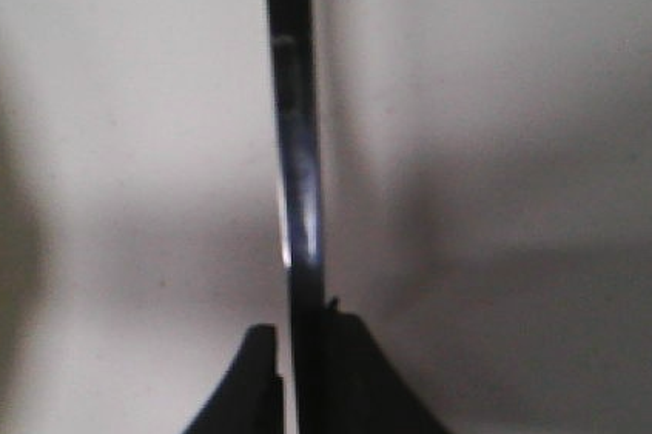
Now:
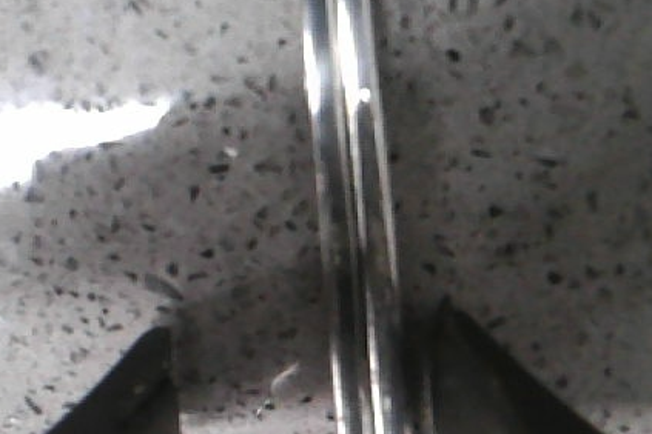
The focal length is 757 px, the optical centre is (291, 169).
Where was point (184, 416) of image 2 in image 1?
on the gripper
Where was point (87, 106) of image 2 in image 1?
out of view
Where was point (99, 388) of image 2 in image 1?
on the gripper
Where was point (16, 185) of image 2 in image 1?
out of view
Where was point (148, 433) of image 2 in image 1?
on the gripper
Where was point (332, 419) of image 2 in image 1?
out of view
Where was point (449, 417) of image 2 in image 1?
on the gripper
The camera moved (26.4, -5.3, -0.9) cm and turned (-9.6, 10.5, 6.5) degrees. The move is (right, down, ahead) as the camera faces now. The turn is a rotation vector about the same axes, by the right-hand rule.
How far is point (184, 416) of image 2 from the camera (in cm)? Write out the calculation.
Match in image 1: it moves with the camera, so can't triangulate
Depth by eye ≈ 10.2 cm
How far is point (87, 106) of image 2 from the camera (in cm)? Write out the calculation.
Match in image 1: out of view, so can't triangulate
Depth by eye ≈ 11.2 cm
